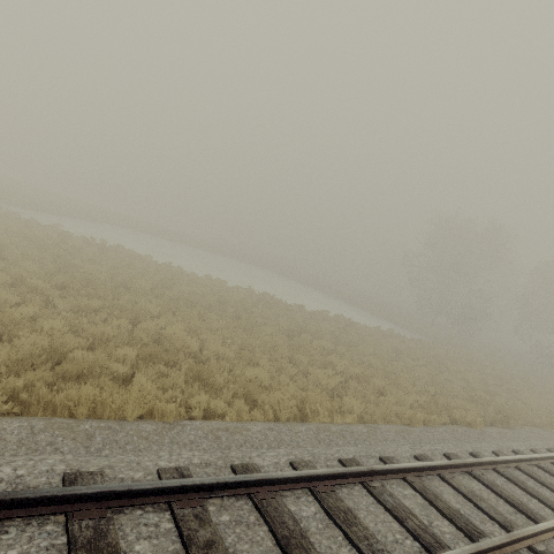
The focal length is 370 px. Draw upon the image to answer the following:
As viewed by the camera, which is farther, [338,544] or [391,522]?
[391,522]

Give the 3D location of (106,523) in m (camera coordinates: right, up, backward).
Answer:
(-1.69, -2.43, -3.71)

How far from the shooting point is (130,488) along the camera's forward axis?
400cm

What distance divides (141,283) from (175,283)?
287 centimetres

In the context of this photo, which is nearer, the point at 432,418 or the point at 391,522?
the point at 391,522

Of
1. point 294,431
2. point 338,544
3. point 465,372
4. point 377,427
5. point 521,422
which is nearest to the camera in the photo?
point 338,544

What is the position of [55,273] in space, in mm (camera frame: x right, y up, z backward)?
(-8002, 125, -12900)

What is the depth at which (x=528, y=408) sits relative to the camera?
60.2 feet

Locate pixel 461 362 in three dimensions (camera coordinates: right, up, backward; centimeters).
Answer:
(1179, -544, -2482)

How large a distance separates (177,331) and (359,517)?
6709 millimetres

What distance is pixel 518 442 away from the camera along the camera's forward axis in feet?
38.2

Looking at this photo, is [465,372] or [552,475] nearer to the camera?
[552,475]

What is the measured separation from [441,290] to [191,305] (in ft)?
112

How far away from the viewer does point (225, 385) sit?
9.04 meters

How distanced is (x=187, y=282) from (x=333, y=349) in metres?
8.12

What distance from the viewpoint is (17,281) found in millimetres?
10844

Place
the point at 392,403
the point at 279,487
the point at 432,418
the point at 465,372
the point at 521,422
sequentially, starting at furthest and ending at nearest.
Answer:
the point at 465,372
the point at 521,422
the point at 392,403
the point at 432,418
the point at 279,487

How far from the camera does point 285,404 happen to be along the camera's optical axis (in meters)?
8.68

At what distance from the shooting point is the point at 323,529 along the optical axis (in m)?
4.87

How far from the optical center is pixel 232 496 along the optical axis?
15.8 feet

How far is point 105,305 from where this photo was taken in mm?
11111
